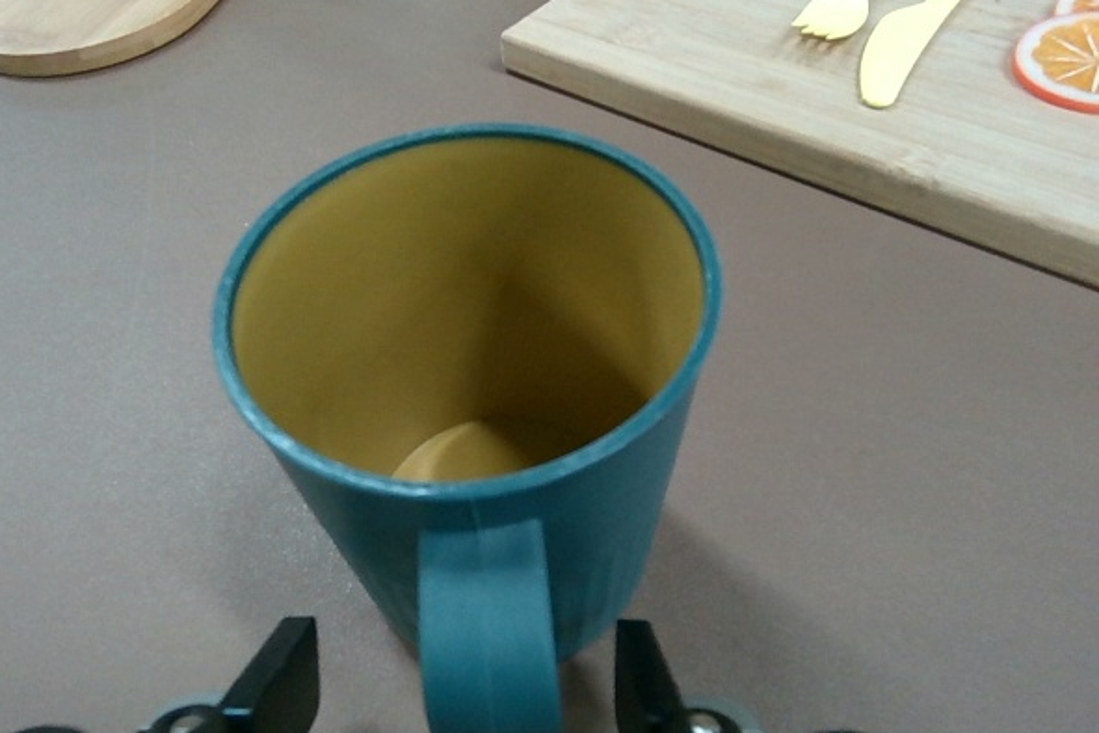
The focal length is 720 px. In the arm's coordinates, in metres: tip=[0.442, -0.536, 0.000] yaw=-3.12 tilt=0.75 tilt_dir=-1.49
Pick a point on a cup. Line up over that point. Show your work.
Cup: pixel (469, 317)
Where the gripper would land: (464, 677)
Gap right in the picture: about 0.004 m
Gap up in the picture: about 0.077 m
Picture right, in the arm's axes = (cos(yaw), sin(yaw)) = (cos(-3.12), sin(-3.12)) = (-1.000, -0.022)
Picture up, in the arm's axes = (-sin(yaw), cos(yaw)) = (0.022, -1.000)
Move = gap right * picture right + gap up * picture up = 0.004 * (-1.000, -0.022) + 0.077 * (0.022, -1.000) = (-0.002, -0.077) m
Target = tip + move = (0.442, -0.536) + (-0.002, -0.077) = (0.440, -0.613) m
Length of the move = sqrt((-0.002)^2 + (-0.077)^2) = 0.077 m
Lined up to begin with (within 0.02 m)? 0.077 >= 0.02, so no
